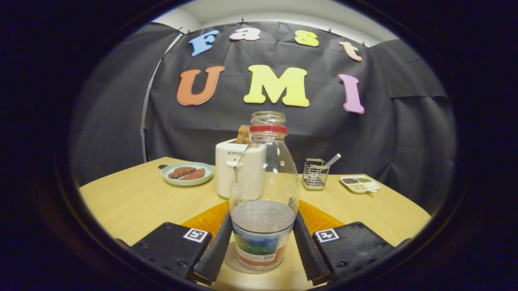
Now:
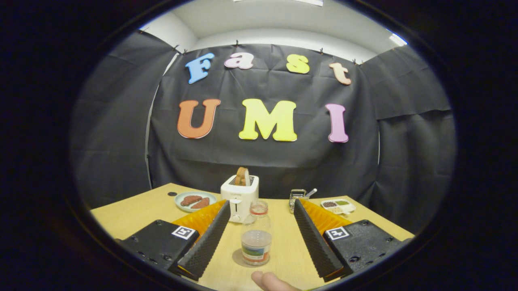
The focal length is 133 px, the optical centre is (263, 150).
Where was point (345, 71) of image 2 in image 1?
[356, 50]
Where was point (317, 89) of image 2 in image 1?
[328, 60]
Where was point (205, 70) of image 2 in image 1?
[209, 43]
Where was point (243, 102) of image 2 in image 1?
[249, 68]
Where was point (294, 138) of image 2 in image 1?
[306, 103]
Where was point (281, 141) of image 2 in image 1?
[292, 105]
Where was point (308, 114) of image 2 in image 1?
[320, 82]
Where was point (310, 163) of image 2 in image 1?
[324, 132]
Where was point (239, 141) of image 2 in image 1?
[244, 105]
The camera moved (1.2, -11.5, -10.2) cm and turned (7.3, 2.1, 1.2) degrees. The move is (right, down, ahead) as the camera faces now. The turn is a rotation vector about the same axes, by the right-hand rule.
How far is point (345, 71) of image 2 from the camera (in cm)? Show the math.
Match in image 1: (356, 50)
Lens distortion: too large to triangulate
Estimated depth ≈ 78.1 cm
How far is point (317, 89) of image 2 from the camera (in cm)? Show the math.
Match in image 1: (328, 60)
Lens distortion: too large to triangulate
Estimated depth ≈ 78.2 cm
